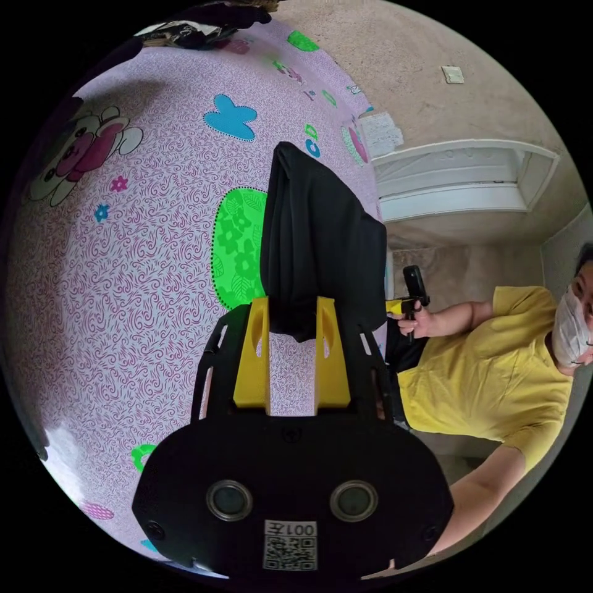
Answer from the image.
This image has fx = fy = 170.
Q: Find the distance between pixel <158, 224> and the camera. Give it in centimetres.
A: 9.2 cm
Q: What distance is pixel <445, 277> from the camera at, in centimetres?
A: 213.4 cm
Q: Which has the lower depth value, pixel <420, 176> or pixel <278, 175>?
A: pixel <278, 175>
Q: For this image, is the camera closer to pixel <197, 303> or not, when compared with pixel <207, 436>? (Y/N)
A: N
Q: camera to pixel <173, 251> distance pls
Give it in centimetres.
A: 10.2 cm
